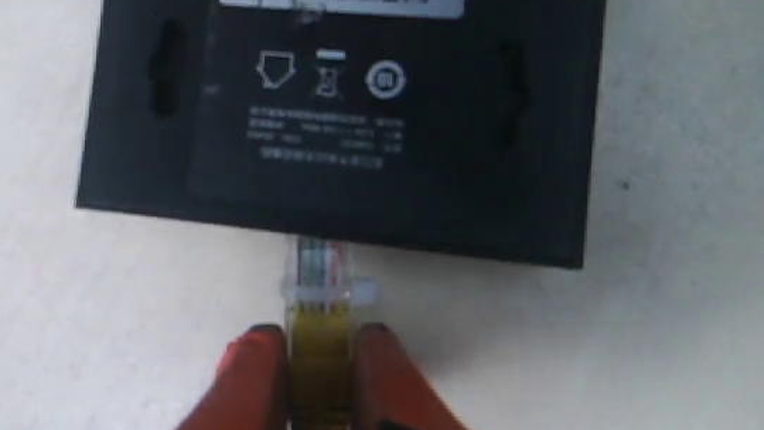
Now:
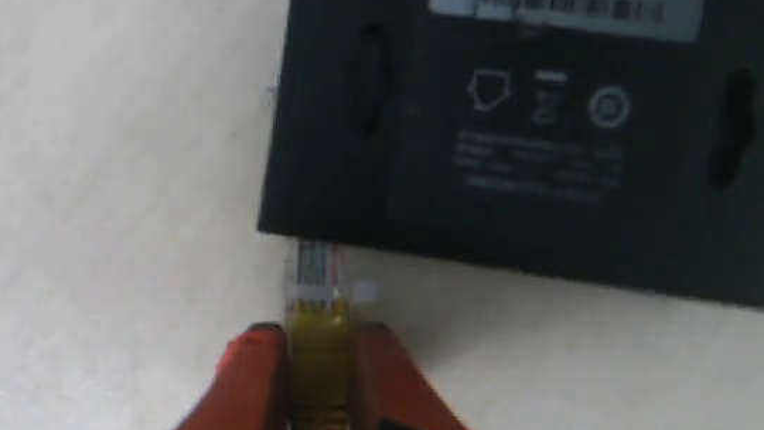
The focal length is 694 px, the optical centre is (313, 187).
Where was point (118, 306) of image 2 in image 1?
[27, 398]
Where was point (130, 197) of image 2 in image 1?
[27, 294]
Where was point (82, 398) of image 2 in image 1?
out of view
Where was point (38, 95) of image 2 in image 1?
out of view
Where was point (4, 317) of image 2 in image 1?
out of view
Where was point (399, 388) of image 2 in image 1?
on the gripper
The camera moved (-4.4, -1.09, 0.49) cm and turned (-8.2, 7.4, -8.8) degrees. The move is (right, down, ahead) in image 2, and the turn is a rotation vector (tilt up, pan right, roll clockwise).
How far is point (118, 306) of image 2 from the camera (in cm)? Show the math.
Same point in image 1: (27, 398)
Lens distortion: small
Without the rotation = (27, 398) rotated by (8.2, -7.4, 8.8) degrees = (-97, 250)
Parallax in x = -97 − 118 = -215 px
Pixels from centre = -97 − 313 = -410 px
Depth = (focal length × move right − pixels from centre × move ahead) ÷ parallax = (694 × (-4.4) − (-410) × 0.49) ÷ (-215) = (-3053.6 − (-200.9)) ÷ (-215) = -2852.7 ÷ (-215) = 13.3 cm
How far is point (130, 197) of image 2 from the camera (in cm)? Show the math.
Same point in image 1: (27, 294)
Lens distortion: small
Without the rotation = (27, 294) rotated by (8.2, -7.4, 8.8) degrees = (-88, 143)
Parallax in x = -88 − 130 = -218 px
Pixels from centre = -88 − 313 = -401 px
Depth = (focal length × move right − pixels from centre × move ahead) ÷ parallax = (694 × (-4.4) − (-401) × 0.49) ÷ (-218) = (-3053.6 − (-196.49)) ÷ (-218) = -2857.11 ÷ (-218) = 13.1 cm
